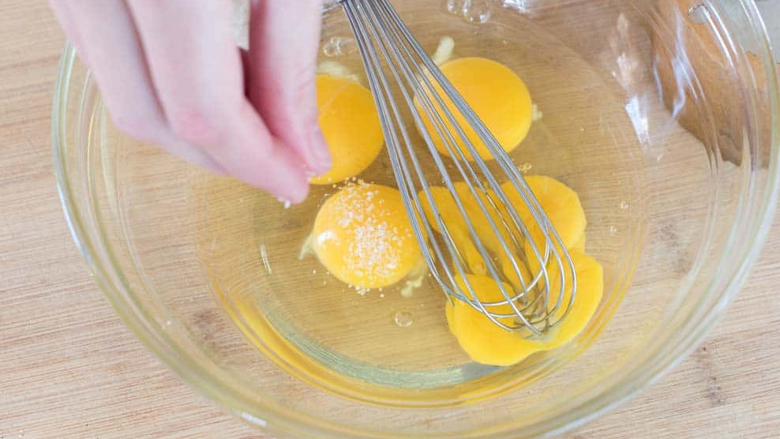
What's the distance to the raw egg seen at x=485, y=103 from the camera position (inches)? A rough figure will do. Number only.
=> 16
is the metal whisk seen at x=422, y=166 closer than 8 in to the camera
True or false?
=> false
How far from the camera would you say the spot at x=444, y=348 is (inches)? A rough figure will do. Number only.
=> 16
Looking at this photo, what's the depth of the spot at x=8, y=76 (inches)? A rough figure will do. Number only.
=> 17
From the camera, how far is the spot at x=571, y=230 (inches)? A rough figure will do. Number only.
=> 16
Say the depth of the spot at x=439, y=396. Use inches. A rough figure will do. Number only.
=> 15
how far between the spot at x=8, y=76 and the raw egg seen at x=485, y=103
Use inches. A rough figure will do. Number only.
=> 7
